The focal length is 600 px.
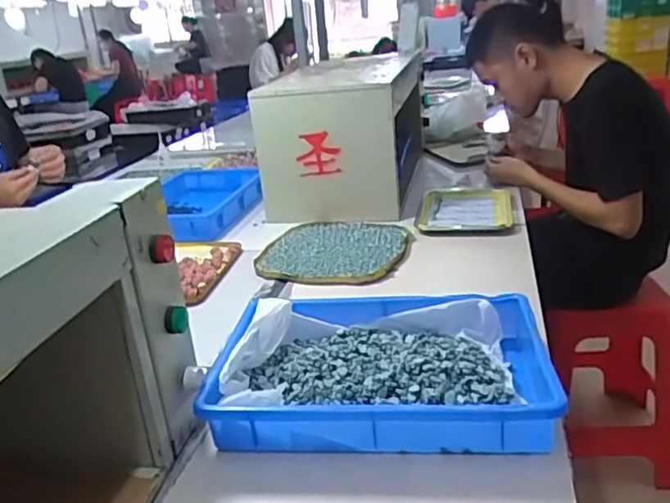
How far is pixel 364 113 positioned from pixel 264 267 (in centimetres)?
37.7

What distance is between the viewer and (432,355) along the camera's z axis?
2.265 feet

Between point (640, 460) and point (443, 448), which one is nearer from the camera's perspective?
point (443, 448)

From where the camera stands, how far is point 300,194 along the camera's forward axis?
1299mm

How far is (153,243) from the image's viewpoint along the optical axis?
583 mm

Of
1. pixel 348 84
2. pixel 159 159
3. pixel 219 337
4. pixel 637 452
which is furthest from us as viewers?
pixel 159 159

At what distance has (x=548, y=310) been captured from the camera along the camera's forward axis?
56.57 inches

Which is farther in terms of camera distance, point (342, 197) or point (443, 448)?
point (342, 197)

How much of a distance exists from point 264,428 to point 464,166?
1222 millimetres

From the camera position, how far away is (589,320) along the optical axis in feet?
4.783

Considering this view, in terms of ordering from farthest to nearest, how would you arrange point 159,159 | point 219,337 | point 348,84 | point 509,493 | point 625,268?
point 159,159 → point 625,268 → point 348,84 → point 219,337 → point 509,493

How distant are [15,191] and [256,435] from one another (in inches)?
48.79

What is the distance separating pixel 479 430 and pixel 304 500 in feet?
0.584

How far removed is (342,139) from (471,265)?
0.368m

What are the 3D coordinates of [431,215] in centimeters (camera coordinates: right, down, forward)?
(20.8, -7.7, 129.2)

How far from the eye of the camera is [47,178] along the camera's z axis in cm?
164.2

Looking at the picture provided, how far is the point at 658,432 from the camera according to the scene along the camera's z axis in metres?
1.532

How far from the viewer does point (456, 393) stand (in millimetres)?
644

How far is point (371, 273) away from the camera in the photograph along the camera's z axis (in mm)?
1002

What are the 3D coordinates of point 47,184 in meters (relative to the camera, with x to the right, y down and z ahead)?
(-0.790, -0.183, 1.637)

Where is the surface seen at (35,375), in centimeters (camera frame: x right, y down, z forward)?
(-30.6, 12.7, 61.1)

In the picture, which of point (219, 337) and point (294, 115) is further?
point (294, 115)

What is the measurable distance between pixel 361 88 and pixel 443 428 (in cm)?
80.4
